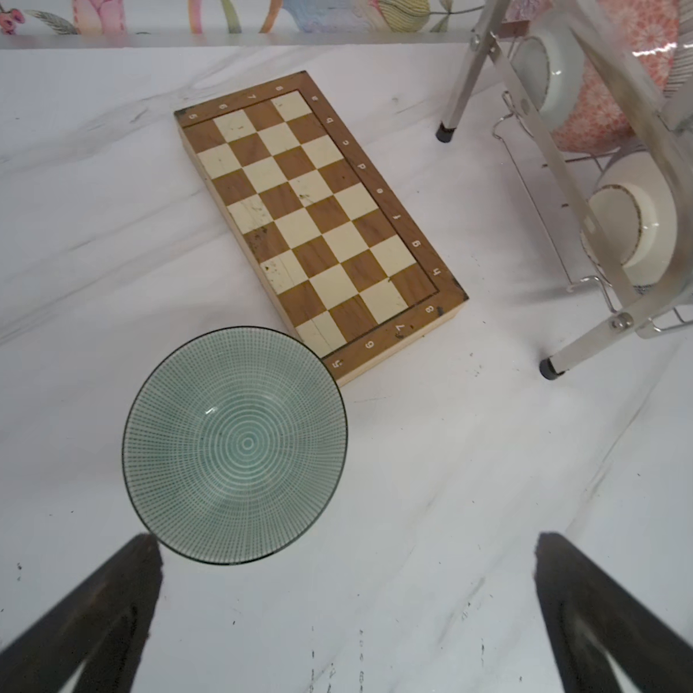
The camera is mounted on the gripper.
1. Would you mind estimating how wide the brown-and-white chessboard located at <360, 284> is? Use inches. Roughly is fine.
5
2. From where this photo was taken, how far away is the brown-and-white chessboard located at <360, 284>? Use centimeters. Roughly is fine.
27
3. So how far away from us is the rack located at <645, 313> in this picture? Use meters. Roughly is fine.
0.21
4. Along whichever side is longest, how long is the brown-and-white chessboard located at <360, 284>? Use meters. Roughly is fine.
0.24
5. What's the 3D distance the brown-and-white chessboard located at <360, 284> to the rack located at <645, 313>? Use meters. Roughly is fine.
0.17
